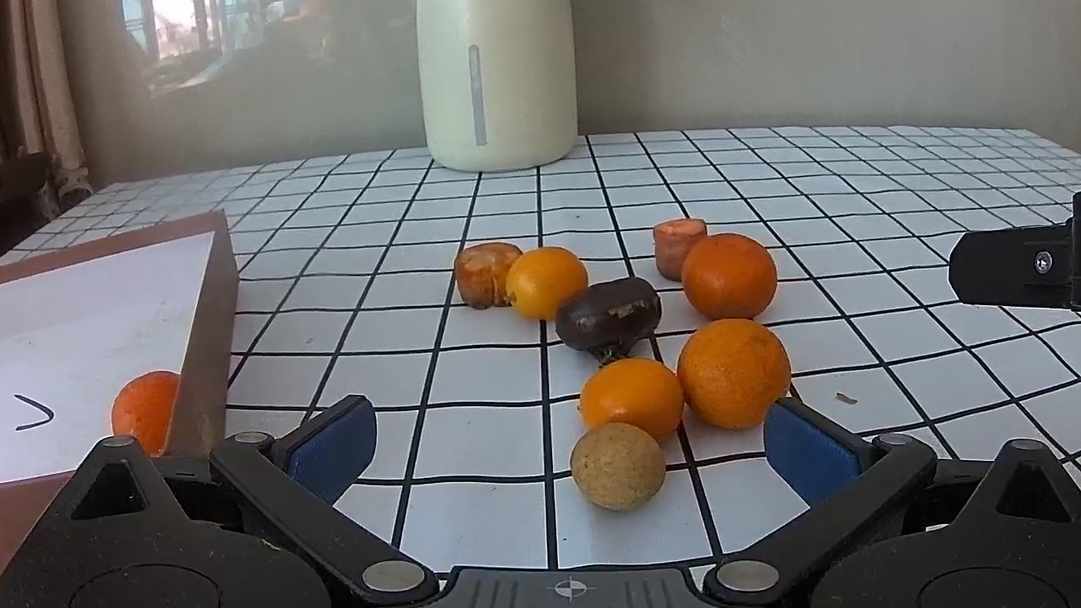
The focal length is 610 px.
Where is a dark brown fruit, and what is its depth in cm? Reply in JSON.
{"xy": [609, 317], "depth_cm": 22.9}
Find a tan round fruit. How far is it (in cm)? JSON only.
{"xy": [619, 467], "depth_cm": 16.4}
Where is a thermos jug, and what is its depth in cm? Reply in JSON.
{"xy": [496, 21], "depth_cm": 43.4}
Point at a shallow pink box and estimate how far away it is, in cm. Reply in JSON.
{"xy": [210, 337], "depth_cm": 21.3}
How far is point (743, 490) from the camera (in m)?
0.175
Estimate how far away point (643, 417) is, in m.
0.184
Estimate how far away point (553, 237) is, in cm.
36.2
